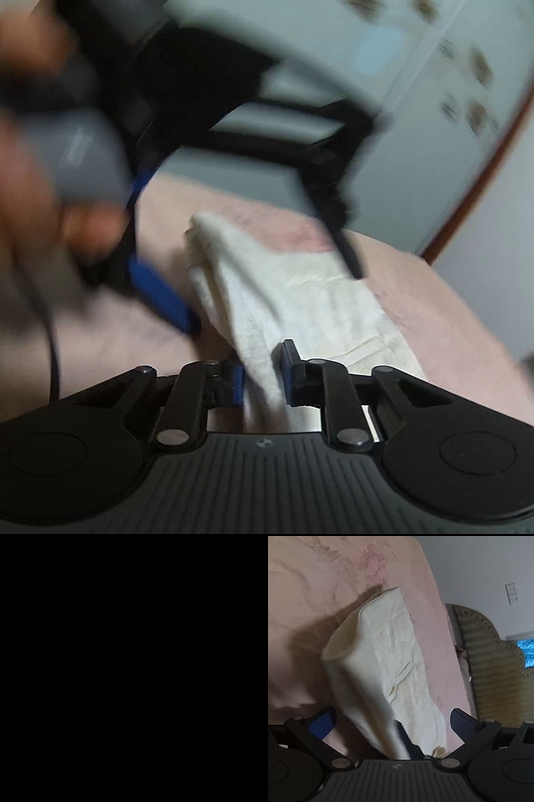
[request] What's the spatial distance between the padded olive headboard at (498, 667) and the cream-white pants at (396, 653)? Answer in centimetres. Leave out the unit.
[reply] 153.4
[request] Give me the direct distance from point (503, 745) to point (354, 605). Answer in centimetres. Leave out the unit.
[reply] 17.4
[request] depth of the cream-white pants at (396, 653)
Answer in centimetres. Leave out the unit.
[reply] 22.5
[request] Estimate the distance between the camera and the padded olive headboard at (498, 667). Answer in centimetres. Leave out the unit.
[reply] 148.8
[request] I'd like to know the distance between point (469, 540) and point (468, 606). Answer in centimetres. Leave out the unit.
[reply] 53.8
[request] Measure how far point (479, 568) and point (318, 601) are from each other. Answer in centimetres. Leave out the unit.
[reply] 143.9
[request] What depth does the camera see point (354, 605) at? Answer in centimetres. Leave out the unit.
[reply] 17.6
